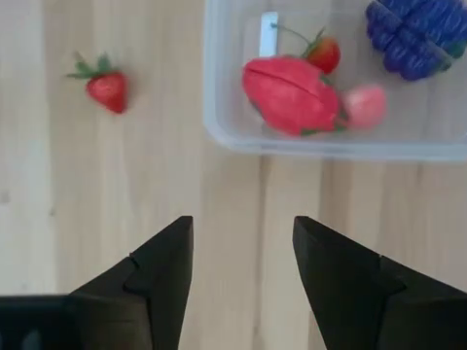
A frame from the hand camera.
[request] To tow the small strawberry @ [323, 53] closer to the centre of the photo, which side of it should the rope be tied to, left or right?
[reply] Left.
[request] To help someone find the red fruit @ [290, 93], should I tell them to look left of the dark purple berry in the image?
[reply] Yes.
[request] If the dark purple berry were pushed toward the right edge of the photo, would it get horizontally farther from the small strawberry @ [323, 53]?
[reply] Yes.
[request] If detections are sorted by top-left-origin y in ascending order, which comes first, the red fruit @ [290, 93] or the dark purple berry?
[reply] The dark purple berry.
